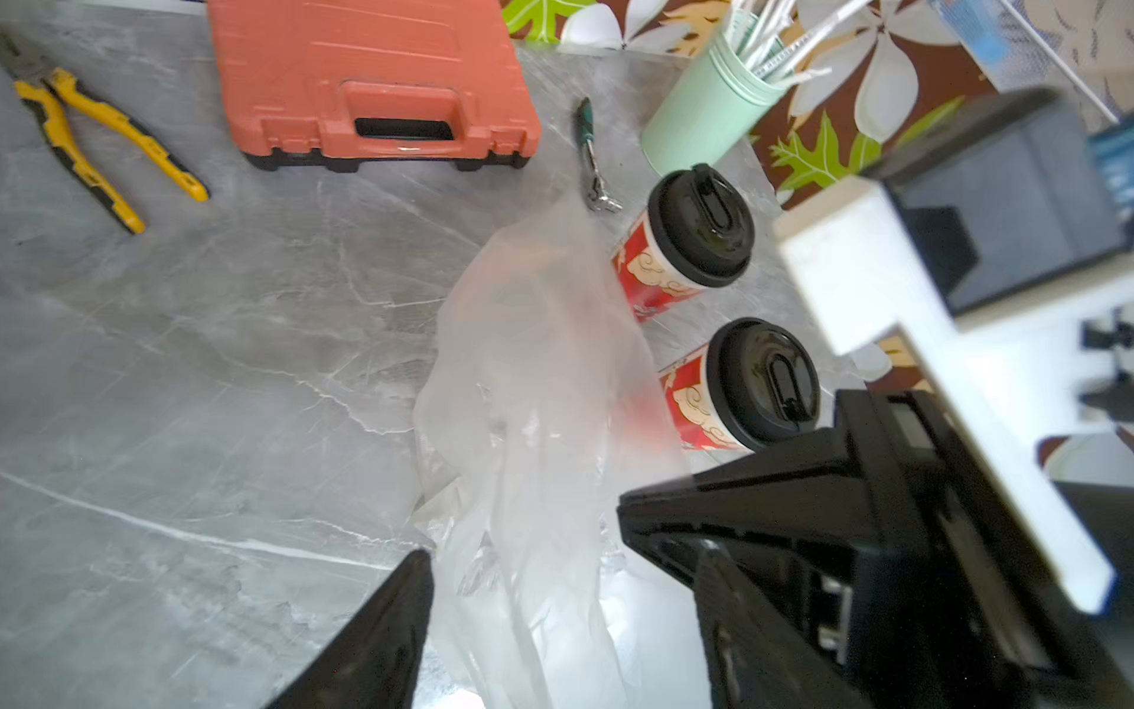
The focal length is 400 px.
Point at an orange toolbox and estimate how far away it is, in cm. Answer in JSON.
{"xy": [352, 82], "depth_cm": 34.0}
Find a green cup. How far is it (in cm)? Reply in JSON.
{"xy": [718, 99], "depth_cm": 44.8}
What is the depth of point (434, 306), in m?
0.373
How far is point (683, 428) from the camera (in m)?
0.303
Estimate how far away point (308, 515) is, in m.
0.291
